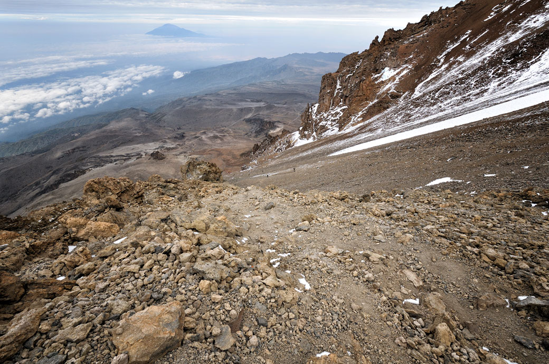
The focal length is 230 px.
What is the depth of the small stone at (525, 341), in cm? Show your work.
Endpoints: (513, 335), (535, 347)
Actual size ≈ 41.0 cm
Size in pixels = sqrt((535 - 513)^2 + (347 - 335)^2) = 25 px
Distance from the camera = focal length * actual size / size in pixels = 230 * 41.0 / 25 = 377.2 cm
